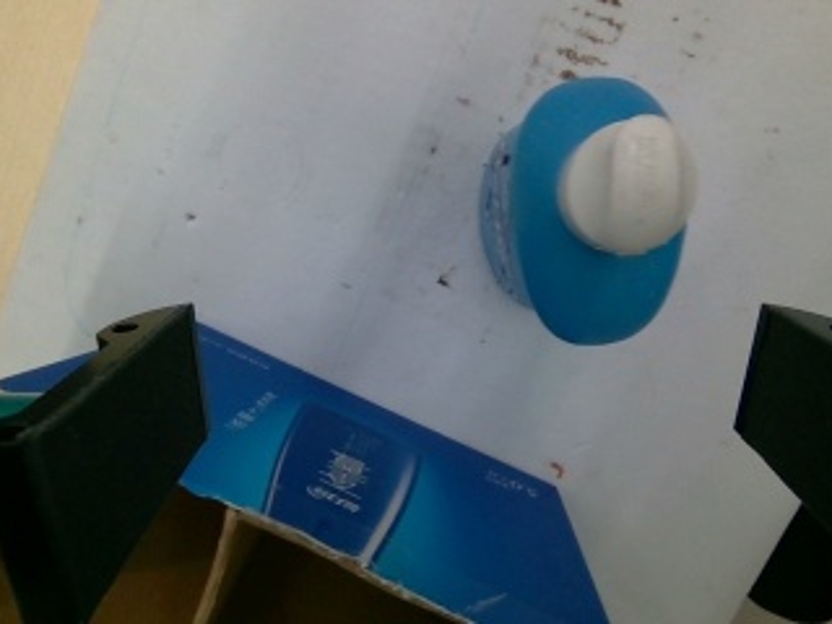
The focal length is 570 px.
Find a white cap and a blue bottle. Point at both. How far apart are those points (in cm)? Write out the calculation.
White cap: pixel (630, 175), depth ≈ 13.1 cm
Blue bottle: pixel (588, 180), depth ≈ 13.7 cm
Difference in the image plane ≈ 0.8 cm
Depth difference = 13.7 - 13.1 = 0.6 cm
Total distance = √(difference in the image plane² + depth difference²) = √(0.8² + 0.6²) = 1.0 cm
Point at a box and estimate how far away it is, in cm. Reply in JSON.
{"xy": [419, 534], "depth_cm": 22.0}
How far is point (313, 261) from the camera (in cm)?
33.5
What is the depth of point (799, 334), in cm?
8.4
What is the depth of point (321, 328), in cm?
34.1
